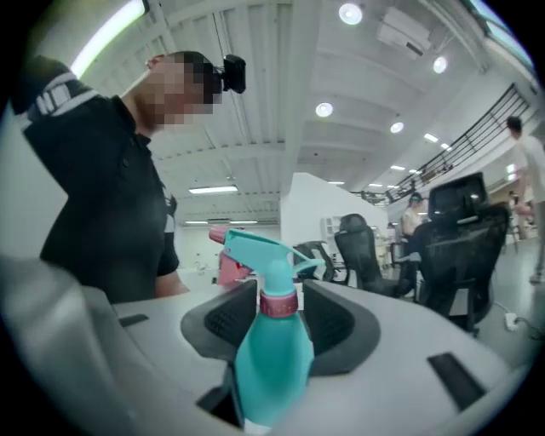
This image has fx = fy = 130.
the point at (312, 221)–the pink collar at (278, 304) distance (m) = 3.65
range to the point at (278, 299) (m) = 0.08
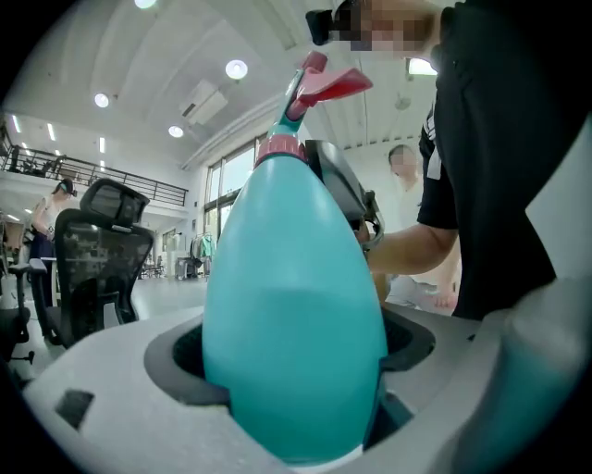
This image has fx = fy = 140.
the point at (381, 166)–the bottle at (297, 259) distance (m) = 2.89
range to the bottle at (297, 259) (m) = 0.06
